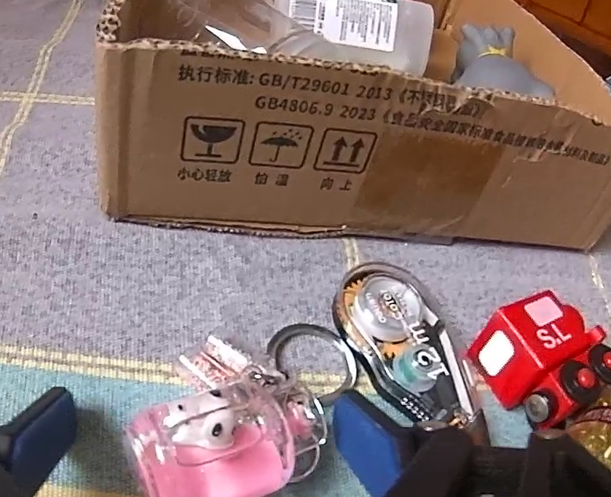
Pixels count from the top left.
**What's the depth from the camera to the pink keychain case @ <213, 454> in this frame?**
13.2cm.

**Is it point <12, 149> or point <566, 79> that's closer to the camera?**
Point <12, 149> is in front.

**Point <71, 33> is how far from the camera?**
Somewhere near 29.6cm.

